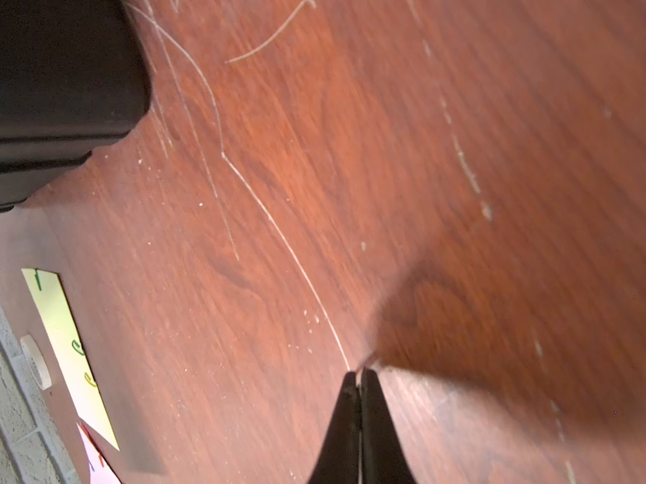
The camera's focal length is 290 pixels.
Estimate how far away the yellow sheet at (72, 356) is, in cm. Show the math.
Real span ≈ 21.5 cm
Opposite edges: (38, 269), (104, 437)
Span in the image = √((104 − 38)² + (437 − 269)²) = 180 px
Distance from the camera = focal length × real span / span in the image = 290 × 21.5 / 180 = 34.6 cm
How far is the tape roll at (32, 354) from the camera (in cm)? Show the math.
Real span ≈ 9.5 cm
Opposite edges: (24, 336), (47, 387)
Span in the image = √((47 − 24)² + (387 − 336)²) = 56 px
Distance from the camera = focal length × real span / span in the image = 290 × 9.5 / 56 = 49.2 cm
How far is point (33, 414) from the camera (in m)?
0.635
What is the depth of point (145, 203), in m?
0.162
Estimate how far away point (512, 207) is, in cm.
6.9
